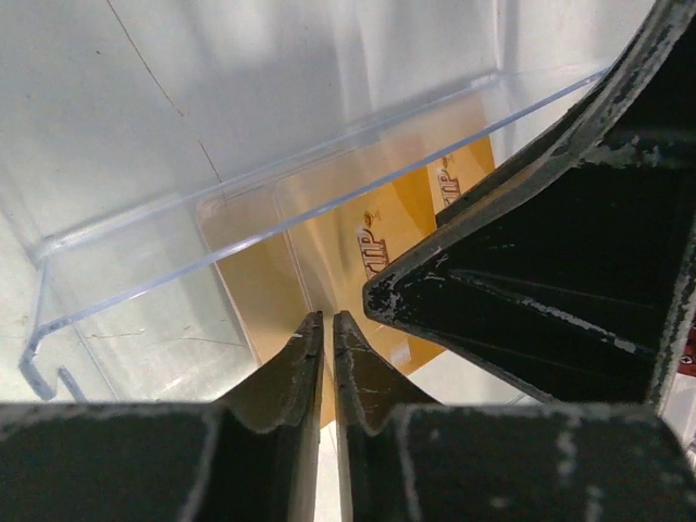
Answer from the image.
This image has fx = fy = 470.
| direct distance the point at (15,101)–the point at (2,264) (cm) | 4.4 |
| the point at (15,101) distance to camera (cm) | 11.4 |
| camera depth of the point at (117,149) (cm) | 13.0 |
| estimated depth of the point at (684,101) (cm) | 8.2 |
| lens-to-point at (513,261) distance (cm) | 11.6 |
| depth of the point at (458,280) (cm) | 12.6 |
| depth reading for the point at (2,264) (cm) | 12.4 |
